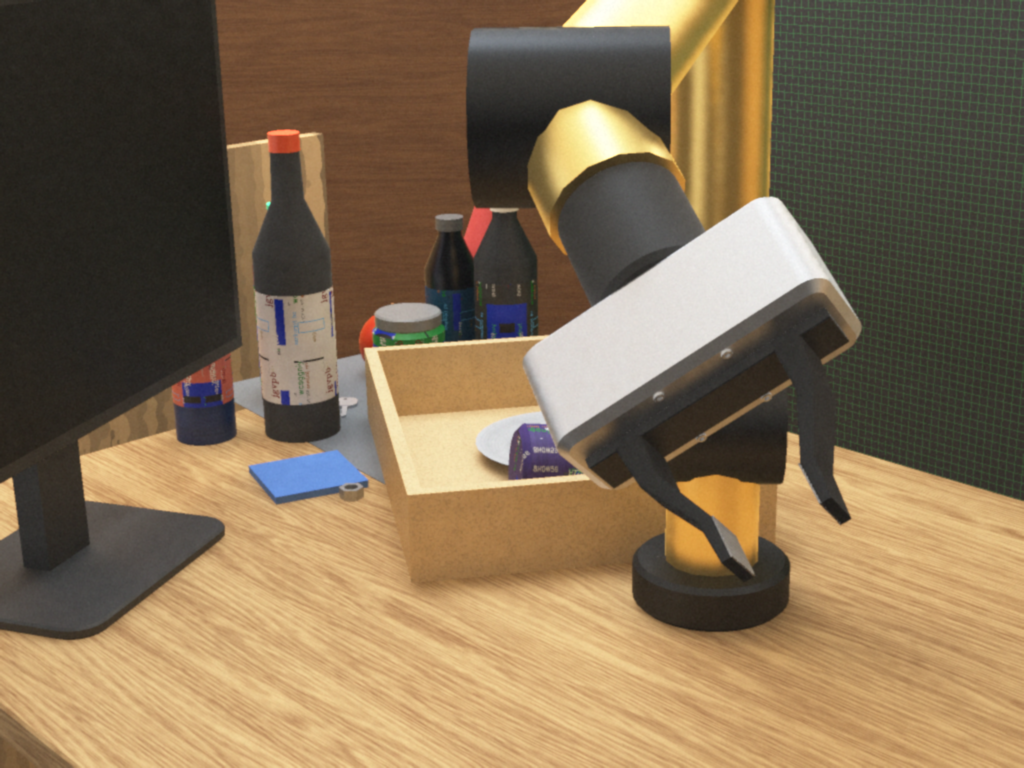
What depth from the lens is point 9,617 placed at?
1.149 metres

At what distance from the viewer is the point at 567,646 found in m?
1.110

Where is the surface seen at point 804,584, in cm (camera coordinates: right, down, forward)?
(22.8, 15.7, 119.8)

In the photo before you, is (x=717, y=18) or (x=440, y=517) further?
(x=440, y=517)

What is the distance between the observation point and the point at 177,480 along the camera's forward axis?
1.433m

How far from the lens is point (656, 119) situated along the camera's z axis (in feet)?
2.410

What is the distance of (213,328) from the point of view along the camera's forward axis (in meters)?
1.413

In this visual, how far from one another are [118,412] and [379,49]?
2871 millimetres

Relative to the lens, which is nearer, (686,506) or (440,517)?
(686,506)

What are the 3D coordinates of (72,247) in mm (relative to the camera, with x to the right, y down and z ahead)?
(-343, -107, 1199)

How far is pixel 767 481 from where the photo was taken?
1.114 meters

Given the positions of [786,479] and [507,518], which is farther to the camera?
[786,479]

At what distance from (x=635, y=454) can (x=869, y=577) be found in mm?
613

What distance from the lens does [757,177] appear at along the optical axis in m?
1.057

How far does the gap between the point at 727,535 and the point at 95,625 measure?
0.658 m

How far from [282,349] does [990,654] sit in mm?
727

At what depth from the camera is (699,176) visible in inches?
41.43
